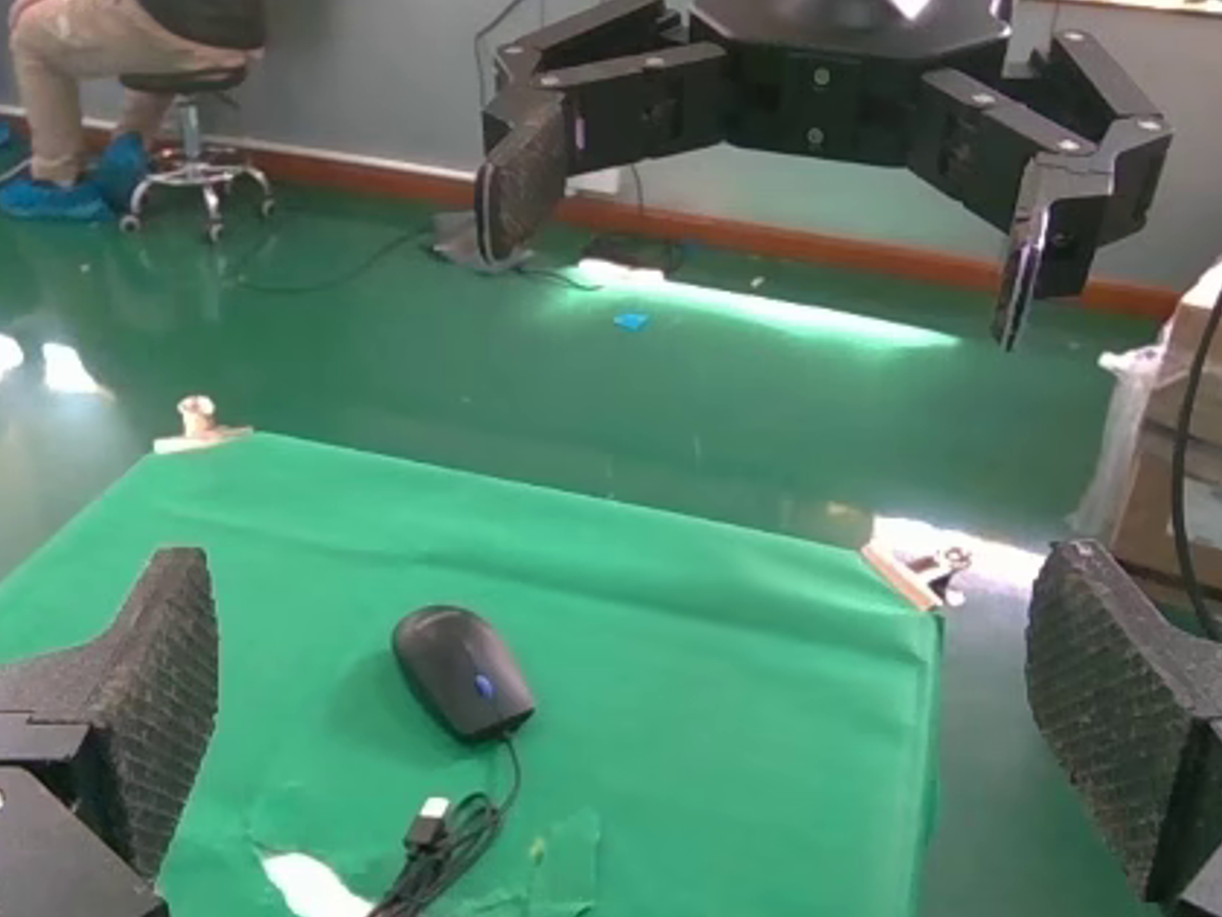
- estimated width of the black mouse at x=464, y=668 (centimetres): 6
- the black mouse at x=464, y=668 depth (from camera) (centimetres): 70
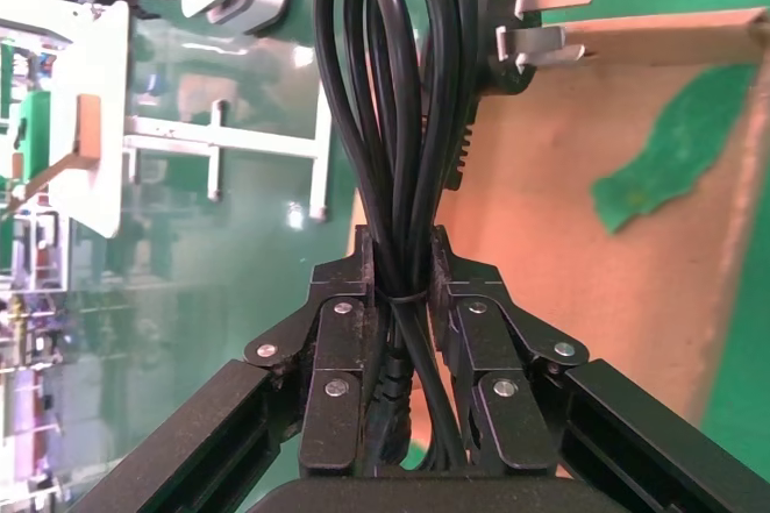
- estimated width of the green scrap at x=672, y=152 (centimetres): 3
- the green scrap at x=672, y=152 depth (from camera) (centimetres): 25
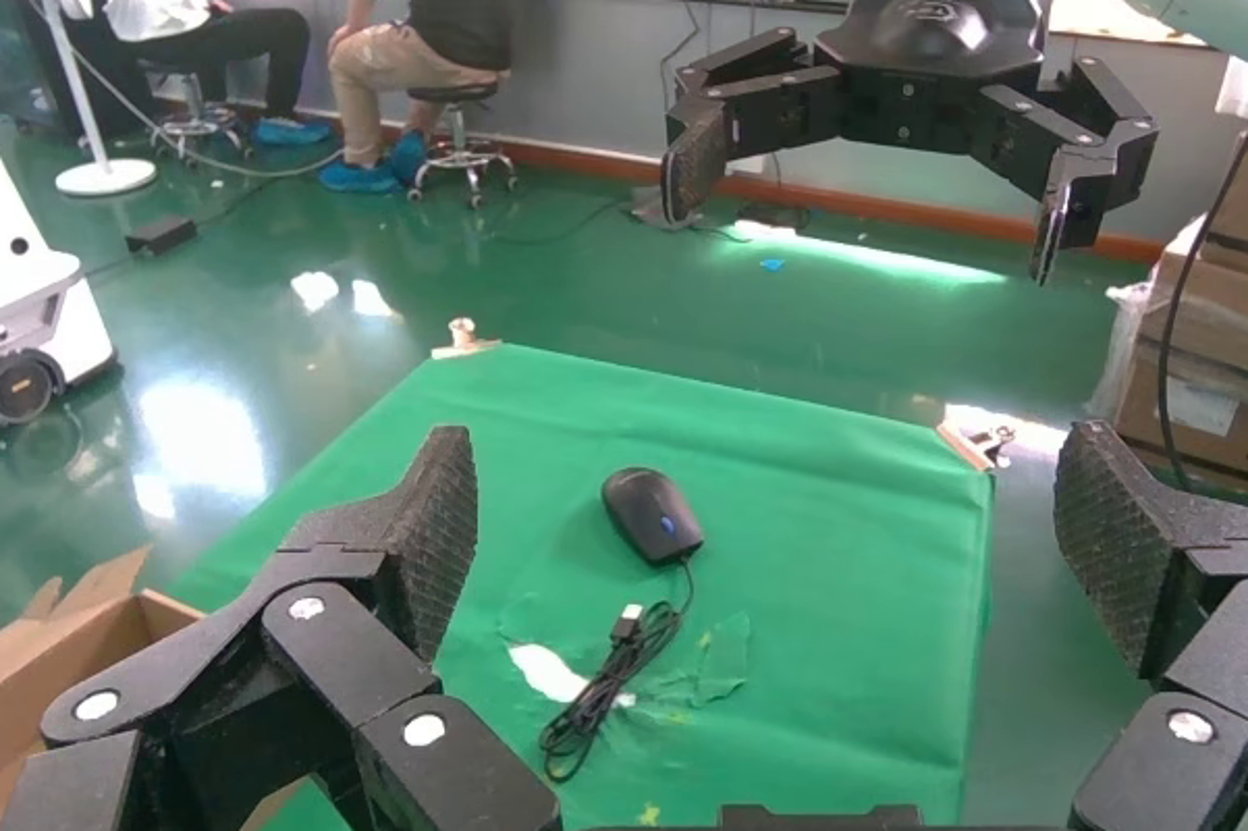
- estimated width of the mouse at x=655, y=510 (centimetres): 6
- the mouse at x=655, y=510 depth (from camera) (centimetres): 71
